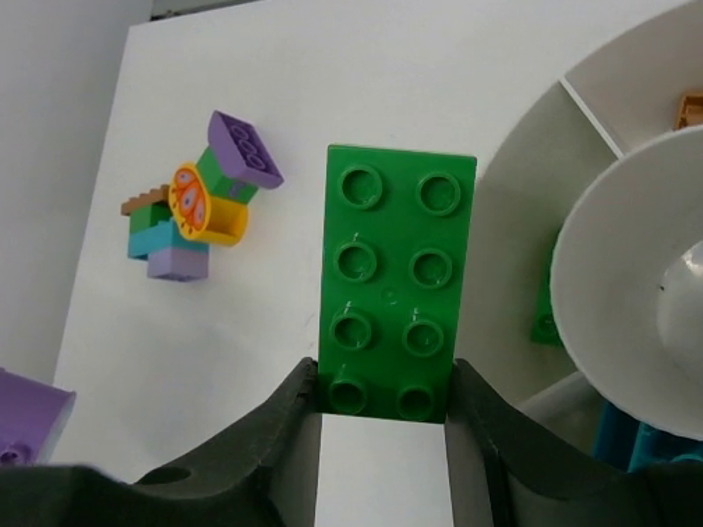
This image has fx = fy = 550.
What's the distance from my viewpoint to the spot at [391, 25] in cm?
33.4 centimetres
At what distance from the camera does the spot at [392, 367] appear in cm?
12.6 centimetres
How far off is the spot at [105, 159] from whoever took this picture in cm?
57.6 centimetres
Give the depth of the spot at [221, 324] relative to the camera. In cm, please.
40.3 centimetres
